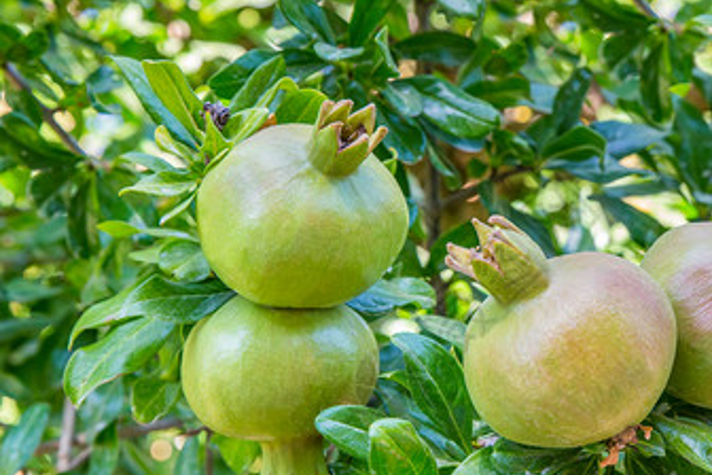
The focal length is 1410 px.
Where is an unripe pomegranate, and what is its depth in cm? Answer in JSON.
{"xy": [562, 340], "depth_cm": 46.0}
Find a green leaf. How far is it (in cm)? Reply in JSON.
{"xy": [155, 304], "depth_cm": 53.7}
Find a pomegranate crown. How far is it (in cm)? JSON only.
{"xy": [503, 261], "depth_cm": 46.7}
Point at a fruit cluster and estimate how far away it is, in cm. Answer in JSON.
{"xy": [293, 287], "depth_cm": 50.3}
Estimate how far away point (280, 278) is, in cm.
49.9
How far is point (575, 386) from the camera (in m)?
0.460
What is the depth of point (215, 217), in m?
0.506
